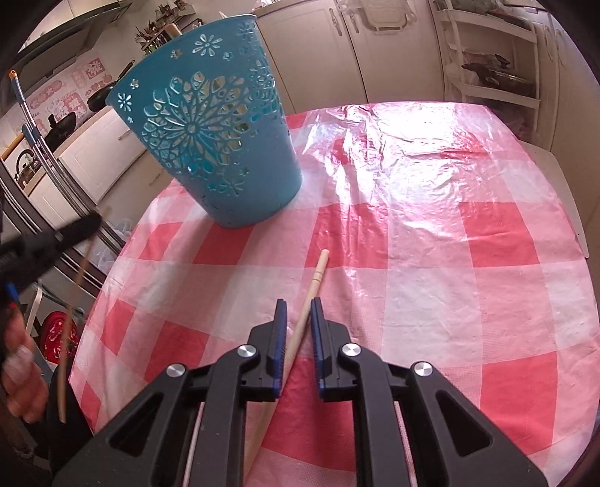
what is distance of the basket at <214, 127> to the camera
(in mm) Just the number.
124
Tell me the distance from the camera to pixel <434, 352>. (in mm) Just the number.
92
Please tell me whether pixel <120, 280> or pixel <273, 203> is farther from the camera.
pixel <120, 280>
Camera distance of pixel <469, 316>? (in mm) Just the number.
94
Checking: how far is pixel <161, 297> from my camera right now? (in mm) Just the number.
182
Does pixel <417, 312> or pixel <236, 266> sit farther from the camera?
pixel <236, 266>
